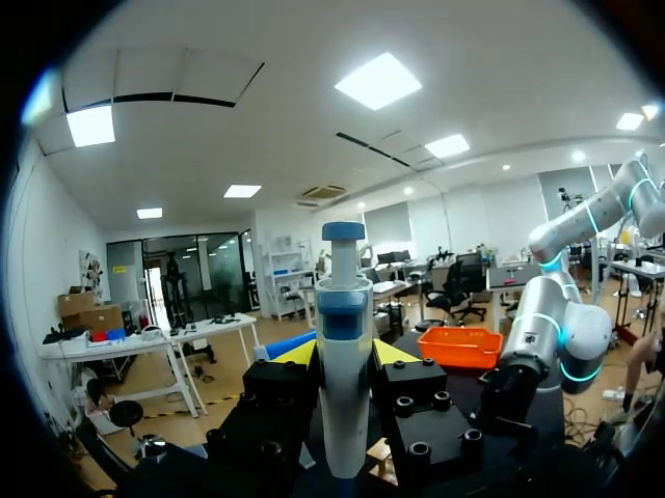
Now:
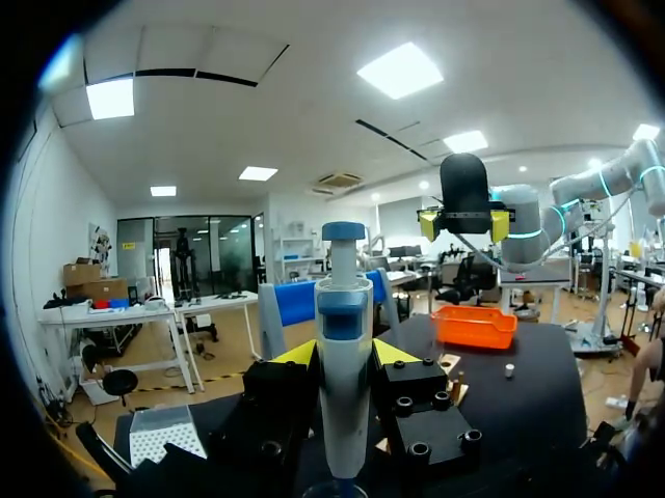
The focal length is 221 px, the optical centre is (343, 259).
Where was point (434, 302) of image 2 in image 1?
[425, 309]
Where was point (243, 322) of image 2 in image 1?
[239, 345]
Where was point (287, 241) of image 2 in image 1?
[275, 256]
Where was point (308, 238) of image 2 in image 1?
[296, 251]
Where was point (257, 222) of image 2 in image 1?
[244, 238]
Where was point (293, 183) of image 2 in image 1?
[278, 197]
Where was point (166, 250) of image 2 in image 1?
[157, 270]
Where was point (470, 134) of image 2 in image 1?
[451, 138]
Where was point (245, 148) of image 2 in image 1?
[226, 167]
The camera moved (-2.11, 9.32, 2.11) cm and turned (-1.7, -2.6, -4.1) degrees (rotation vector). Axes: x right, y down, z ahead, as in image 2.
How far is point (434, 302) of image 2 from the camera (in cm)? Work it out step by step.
Match in image 1: (425, 309)
Lens distortion: too large to triangulate
Depth ≈ 371.5 cm
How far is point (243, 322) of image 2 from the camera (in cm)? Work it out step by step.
Match in image 1: (239, 345)
Lens distortion: too large to triangulate
Depth ≈ 339.4 cm
